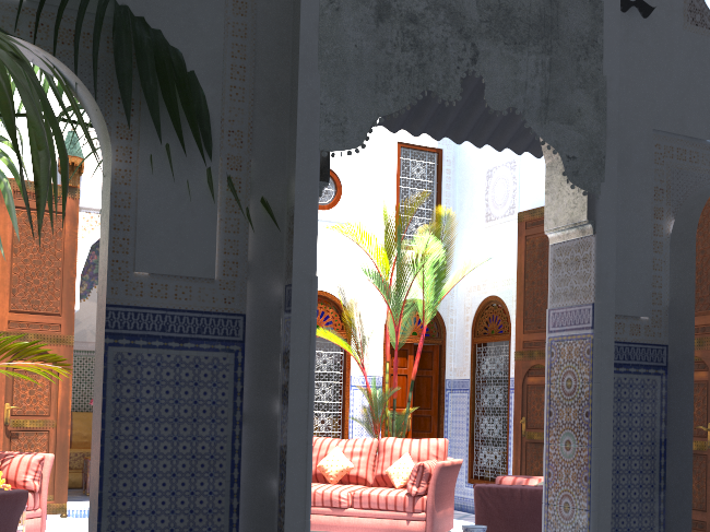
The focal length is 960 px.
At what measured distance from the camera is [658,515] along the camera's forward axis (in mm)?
3779

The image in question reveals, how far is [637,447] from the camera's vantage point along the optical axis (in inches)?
149

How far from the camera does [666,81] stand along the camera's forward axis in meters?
4.05

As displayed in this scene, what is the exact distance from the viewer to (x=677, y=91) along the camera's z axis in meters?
4.07

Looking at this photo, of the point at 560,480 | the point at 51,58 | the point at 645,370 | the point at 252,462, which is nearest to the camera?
the point at 51,58

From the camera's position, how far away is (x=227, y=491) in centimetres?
306

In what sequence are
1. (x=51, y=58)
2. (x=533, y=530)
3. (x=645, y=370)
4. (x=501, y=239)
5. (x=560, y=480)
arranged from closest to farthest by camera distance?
(x=51, y=58), (x=560, y=480), (x=645, y=370), (x=533, y=530), (x=501, y=239)

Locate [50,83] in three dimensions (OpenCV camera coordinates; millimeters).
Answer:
(-937, -555, 3086)

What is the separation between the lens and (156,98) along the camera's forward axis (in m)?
3.01

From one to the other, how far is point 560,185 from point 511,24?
0.62 meters

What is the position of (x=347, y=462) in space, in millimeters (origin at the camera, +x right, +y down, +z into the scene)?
(-54, 1460, 7005)

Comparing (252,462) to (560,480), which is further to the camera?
(560,480)

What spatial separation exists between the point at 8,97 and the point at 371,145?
6.35 meters

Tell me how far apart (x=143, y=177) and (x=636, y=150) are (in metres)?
2.01

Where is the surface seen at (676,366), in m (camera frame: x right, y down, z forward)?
(1.32, 0.41, 3.84)

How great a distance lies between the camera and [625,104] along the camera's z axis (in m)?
3.94

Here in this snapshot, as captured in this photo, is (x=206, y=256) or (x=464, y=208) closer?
(x=206, y=256)

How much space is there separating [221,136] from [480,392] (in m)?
5.69

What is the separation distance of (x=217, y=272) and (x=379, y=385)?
5434mm

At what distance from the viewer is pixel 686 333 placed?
382cm

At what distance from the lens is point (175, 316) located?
306 centimetres

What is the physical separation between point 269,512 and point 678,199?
217cm

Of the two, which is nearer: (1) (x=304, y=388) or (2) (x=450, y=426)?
(1) (x=304, y=388)
